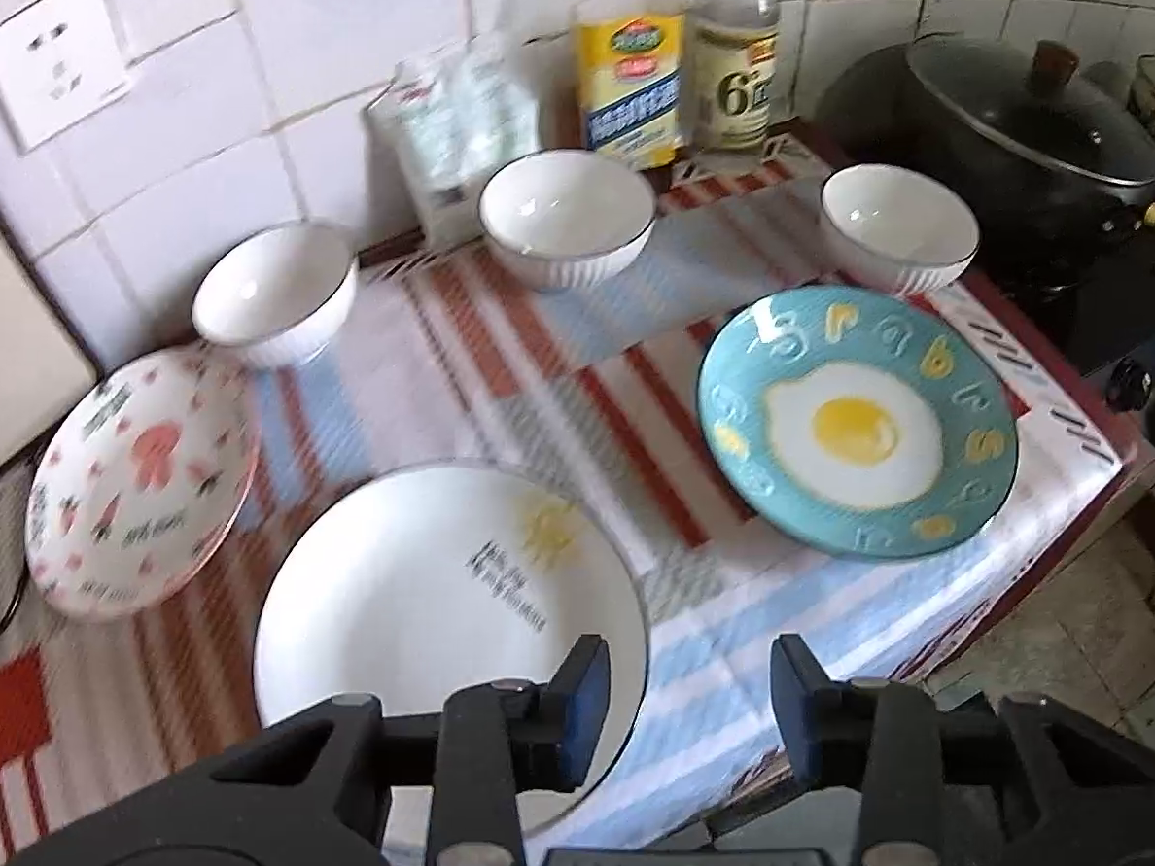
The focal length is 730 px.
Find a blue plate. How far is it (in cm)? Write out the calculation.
Pixel: (850, 415)
Opposite edges: (707, 352), (1007, 494)
Size in pixels = sqrt((1007 - 707)**2 + (494 - 352)**2) = 332 px
Actual size ~ 19.6 cm
Distance from the camera = focal length * actual size / size in pixels = 730 * 19.6 / 332 = 43.1 cm
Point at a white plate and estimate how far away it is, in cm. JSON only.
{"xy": [444, 577], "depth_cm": 36.5}
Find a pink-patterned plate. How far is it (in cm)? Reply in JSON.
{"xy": [142, 481], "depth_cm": 38.4}
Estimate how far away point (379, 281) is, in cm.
48.8
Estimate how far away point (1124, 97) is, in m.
0.88
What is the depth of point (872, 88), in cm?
65.3
